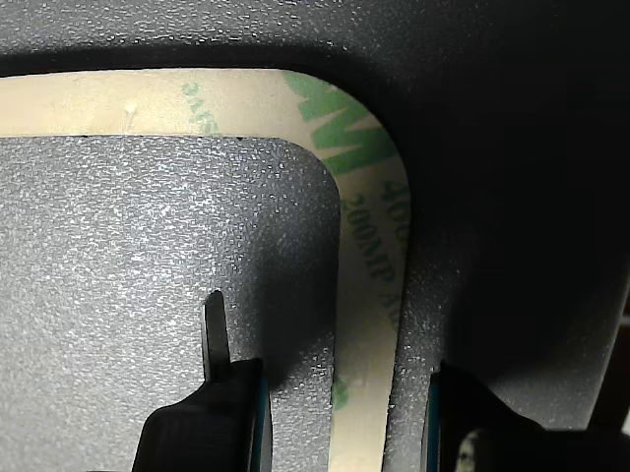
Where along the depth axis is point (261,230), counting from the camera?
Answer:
The depth is 11.5 cm.
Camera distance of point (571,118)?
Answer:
About 10.2 cm.
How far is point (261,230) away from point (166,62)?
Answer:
That's roughly 3.3 cm.
